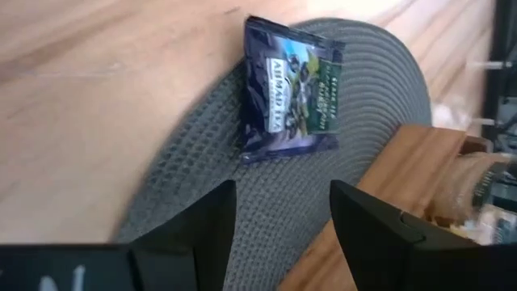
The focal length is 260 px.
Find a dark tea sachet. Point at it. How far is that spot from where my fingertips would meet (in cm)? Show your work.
Where the fingertips would meet: at (284, 193), depth ≈ 11.0 cm
Dark tea sachet: at (293, 57), depth ≈ 12.4 cm
Ahead = object depth - fingertip depth = 12.4 - 11.0 = 1.4 cm
Right of the fingertips ≈ 0.6 cm
Down from the fingertips ≈ -6.2 cm
Total distance = √(ahead² + right² + down²) = √(1.4² + 0.6² + (-6.2)²) = 6.4 cm
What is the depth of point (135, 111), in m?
0.092
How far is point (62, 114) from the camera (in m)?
0.079
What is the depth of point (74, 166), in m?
0.084
